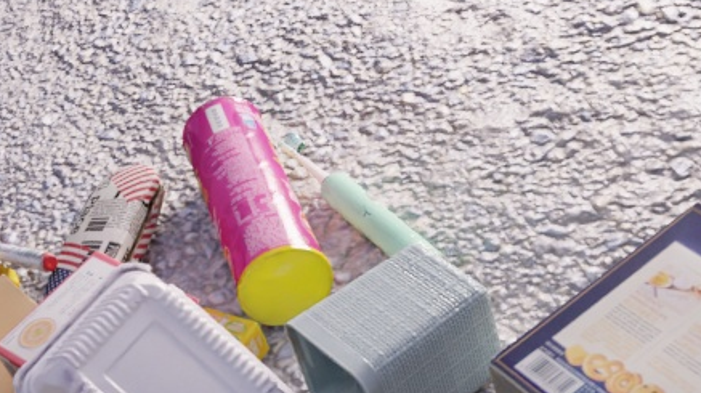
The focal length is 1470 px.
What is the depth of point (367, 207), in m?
1.115
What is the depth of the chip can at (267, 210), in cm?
113.7
